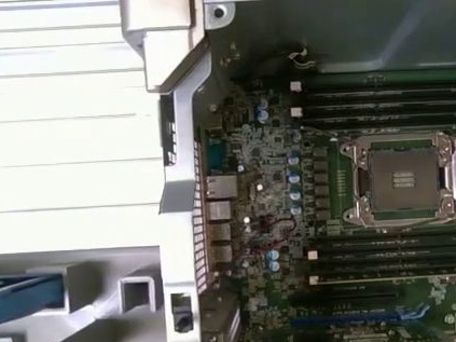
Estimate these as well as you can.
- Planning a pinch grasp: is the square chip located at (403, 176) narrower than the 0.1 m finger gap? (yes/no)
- yes
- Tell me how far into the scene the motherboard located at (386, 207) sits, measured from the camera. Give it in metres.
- Somewhere near 0.355 m.
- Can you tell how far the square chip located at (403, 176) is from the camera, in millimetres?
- 355 mm, roughly.
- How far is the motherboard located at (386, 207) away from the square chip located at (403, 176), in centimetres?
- ~3.0 cm
